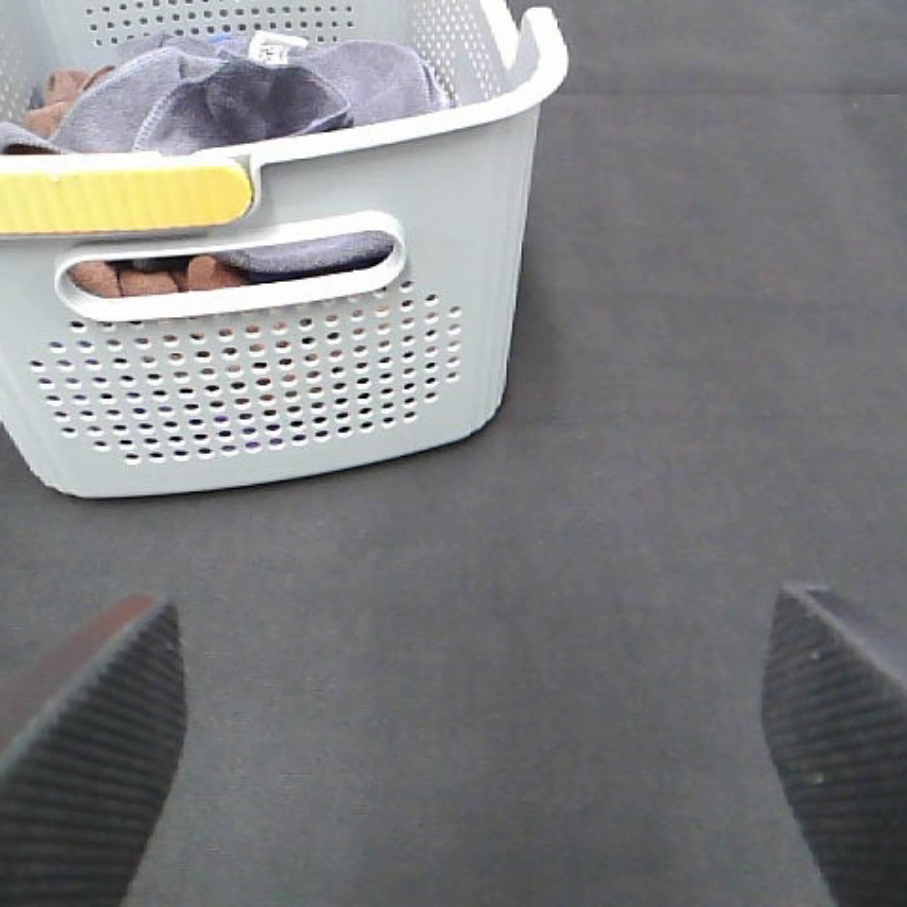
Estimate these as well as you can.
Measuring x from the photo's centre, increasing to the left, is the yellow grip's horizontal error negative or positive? positive
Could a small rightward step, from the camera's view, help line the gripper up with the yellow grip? no
